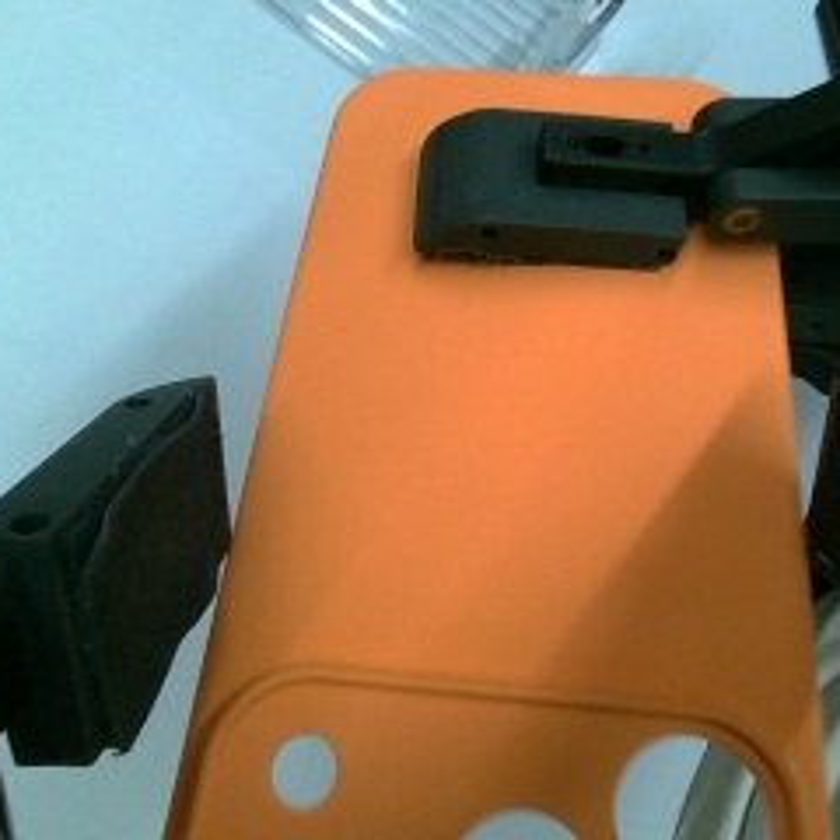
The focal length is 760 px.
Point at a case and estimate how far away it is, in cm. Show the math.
Location: (516, 456)
Endpoints: (257, 456), (796, 456)
Size in the image = 796 - 257 = 539 px
Actual size: about 7.1 cm
Distance from the camera = focal length * actual size / size in the image = 760 * 7.1 / 539 = 10.0 cm
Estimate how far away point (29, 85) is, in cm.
23.2
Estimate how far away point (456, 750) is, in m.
0.087
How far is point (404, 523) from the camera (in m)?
0.098
